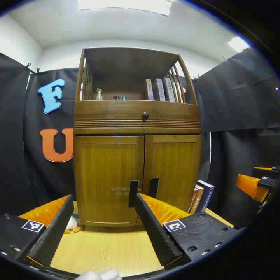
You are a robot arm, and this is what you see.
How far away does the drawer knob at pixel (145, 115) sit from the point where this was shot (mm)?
467 mm.
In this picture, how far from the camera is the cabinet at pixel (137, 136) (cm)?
47 cm.
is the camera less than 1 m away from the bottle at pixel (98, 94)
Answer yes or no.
Yes.
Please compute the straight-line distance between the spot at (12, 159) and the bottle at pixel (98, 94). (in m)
0.81 m.
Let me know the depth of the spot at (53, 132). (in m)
0.76 m.
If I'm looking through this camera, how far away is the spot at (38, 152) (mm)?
707 mm.
